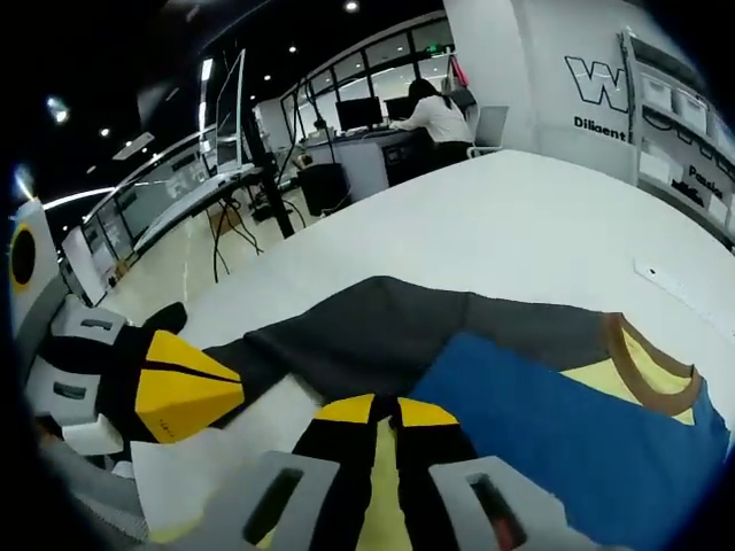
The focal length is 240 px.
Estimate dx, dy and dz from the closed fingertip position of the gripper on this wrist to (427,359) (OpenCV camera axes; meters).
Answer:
(0.020, -0.006, 0.028)

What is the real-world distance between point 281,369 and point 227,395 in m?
0.104

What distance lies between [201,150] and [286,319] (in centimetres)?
621.4

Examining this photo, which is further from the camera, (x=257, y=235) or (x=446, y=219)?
(x=257, y=235)

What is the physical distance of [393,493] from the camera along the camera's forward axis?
0.094m

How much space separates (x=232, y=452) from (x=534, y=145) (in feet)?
8.512

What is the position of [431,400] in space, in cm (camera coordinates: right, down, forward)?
(2.9, 6.4, 12.5)

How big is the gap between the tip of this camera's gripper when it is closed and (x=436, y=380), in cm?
2.3

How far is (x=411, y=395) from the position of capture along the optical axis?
0.129m

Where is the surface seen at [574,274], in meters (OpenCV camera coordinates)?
(0.200, -0.012, 0.191)

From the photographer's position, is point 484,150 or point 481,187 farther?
point 484,150

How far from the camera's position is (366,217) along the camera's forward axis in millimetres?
366

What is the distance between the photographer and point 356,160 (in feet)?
6.315

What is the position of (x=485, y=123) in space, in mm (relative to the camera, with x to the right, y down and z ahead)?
(870, -1362, 1547)

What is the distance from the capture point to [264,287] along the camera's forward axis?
26.9cm

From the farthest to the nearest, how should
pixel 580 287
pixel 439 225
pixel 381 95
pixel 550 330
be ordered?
pixel 381 95, pixel 439 225, pixel 580 287, pixel 550 330

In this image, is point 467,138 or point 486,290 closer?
point 486,290

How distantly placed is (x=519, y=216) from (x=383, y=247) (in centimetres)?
20.4

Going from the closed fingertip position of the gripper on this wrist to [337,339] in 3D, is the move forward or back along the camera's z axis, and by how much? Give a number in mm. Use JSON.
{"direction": "forward", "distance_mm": 51}

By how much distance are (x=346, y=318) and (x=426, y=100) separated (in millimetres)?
1908

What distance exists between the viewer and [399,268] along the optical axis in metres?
0.250

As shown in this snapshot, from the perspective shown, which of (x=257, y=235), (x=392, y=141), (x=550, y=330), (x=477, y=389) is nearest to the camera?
(x=477, y=389)

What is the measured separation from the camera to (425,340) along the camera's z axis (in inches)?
6.65

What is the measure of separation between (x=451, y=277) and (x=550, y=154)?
94.07 inches

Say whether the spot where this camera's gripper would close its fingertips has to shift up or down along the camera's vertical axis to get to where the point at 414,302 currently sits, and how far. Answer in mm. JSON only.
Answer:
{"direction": "up", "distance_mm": 42}

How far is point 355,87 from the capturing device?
333.6cm

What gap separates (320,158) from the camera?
2.297 meters
